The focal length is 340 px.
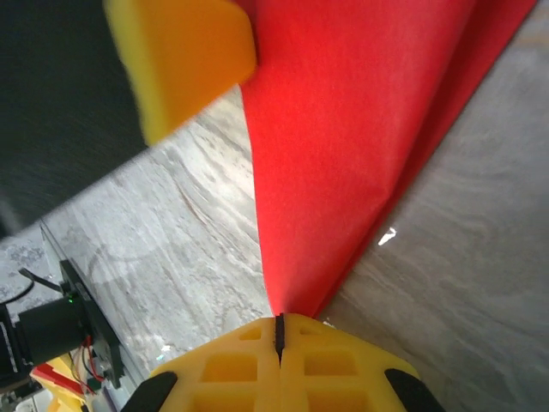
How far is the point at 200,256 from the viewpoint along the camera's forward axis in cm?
14.4

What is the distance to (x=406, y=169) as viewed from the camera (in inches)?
2.59

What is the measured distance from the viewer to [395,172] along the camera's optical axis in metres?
0.067

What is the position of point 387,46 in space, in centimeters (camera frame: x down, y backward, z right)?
(-2.9, -6.1, 2.1)

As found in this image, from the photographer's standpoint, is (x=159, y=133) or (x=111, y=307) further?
(x=111, y=307)

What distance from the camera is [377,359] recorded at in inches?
2.60

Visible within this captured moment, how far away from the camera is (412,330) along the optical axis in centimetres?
7.4

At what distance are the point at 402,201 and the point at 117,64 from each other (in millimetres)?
61

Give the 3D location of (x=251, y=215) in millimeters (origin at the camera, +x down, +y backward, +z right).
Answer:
(3, -109, -8)

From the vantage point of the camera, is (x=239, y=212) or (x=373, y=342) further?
(x=239, y=212)

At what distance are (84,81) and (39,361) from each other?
0.406 meters

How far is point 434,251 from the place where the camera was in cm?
6.6

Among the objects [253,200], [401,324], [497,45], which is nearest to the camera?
[497,45]

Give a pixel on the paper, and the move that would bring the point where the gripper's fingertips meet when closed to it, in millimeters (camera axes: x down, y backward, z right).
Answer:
[343, 129], offset (-52, 20, 14)

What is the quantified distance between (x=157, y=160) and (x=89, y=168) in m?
0.091

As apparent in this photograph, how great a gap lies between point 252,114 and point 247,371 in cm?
6.6

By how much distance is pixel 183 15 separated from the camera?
2.65 inches

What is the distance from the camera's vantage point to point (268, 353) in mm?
70
